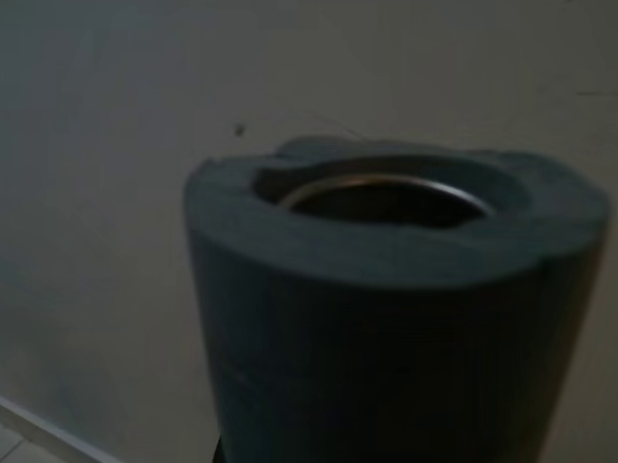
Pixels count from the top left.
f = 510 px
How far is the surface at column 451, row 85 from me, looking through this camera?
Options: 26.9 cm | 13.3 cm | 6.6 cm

26.9 cm

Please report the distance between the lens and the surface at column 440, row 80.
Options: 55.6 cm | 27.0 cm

27.0 cm

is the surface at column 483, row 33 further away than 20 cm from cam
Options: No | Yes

Yes

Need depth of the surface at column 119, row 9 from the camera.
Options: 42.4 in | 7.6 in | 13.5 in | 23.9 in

13.5 in

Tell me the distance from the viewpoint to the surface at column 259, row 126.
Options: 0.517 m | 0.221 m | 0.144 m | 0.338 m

0.338 m

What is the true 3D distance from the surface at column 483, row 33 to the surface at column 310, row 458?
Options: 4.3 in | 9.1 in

9.1 in

